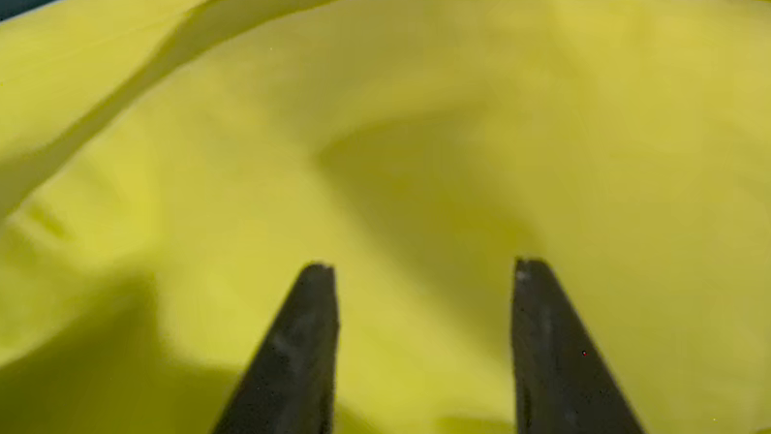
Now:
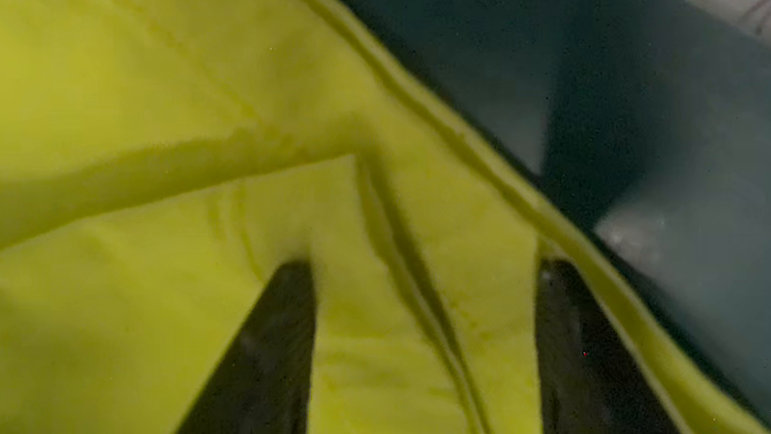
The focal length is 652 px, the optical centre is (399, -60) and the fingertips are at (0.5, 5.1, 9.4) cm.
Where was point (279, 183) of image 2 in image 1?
[754, 7]
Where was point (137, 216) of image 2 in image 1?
out of view
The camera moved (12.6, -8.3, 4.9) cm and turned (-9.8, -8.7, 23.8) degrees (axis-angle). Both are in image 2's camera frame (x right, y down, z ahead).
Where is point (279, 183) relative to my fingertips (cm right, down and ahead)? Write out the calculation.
In image 1: (754, 7)
Lens distortion: small
With the camera's turn undone = (754, 7) rotated by (9.8, 8.7, -23.8) degrees = (873, -290)
Shift in x = 873 - 279 = 594 px
Pixels from centre = 873 - 399 = 474 px
Depth = (focal length * move right - pixels from centre * move ahead) / shift = (652 * 12.6 - 474 * 4.9) / 594 = (8215.2 - 2322.6) / 594 = 5892.6 / 594 = 9.9 cm
Right of the camera ~ -1.8 cm
Down from the camera ~ 3.5 cm
From the fingertips = (right, down, depth) - fingertips = (-1.8, 3.5, 9.9) - (0.5, 5.1, 9.4) = (-2.3, -1.6, 0.5) cm
Between the fingers? maybe
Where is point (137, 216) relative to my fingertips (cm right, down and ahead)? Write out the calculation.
In image 1: out of view, so can't triangulate
Depth ~ 11.0 cm
Right of the camera ~ -4.4 cm
Down from the camera ~ 4.4 cm
From the fingertips = (right, down, depth) - fingertips = (-4.4, 4.4, 11.0) - (0.5, 5.1, 9.4) = (-4.9, -0.7, 1.6) cm
Between the fingers? no
